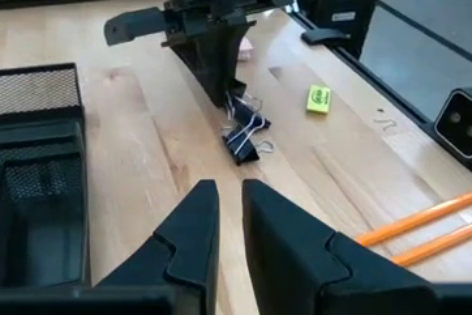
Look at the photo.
<question>Where should a robot be, right or left of the orange pencil at 416,220, to pull it away from the side edge of the picture it's nearest?</question>
<answer>left</answer>
<question>Looking from the camera, on which side of the orange pencil at 416,220 would you fail to find the small yellow-green eraser at 318,103, right or left?</question>
<answer>right</answer>
